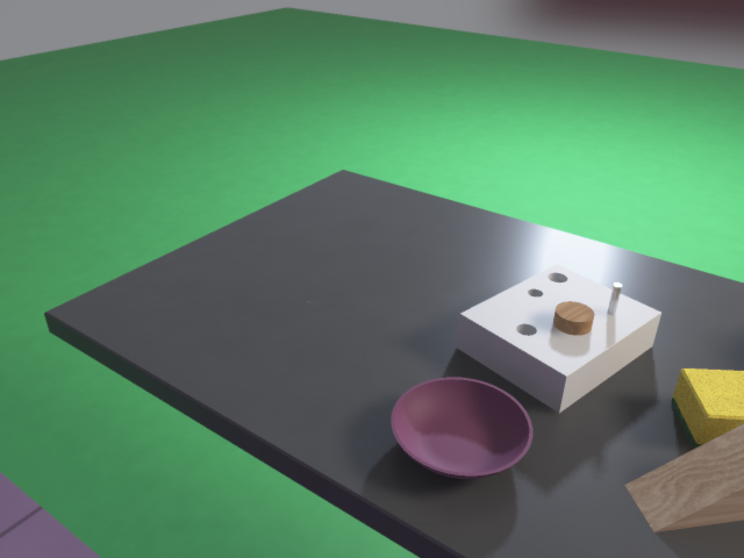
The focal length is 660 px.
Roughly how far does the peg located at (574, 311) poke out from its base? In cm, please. 1.6 centimetres
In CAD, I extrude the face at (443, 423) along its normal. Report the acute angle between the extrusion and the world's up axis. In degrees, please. 1 deg
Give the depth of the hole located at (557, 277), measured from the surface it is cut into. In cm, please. 0.8 centimetres
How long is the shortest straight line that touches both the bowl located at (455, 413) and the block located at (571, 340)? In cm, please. 4.1 centimetres
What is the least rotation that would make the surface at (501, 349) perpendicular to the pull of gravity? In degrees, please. 90 deg
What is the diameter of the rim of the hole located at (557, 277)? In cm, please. 2.2 centimetres
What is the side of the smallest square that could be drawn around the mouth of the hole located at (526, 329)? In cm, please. 2.0 centimetres
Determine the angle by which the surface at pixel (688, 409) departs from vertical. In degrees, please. 0 deg
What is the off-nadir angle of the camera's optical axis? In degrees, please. 59 deg
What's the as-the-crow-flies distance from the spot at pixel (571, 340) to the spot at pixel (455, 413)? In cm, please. 13.7 centimetres
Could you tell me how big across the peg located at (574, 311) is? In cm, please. 3.7 centimetres
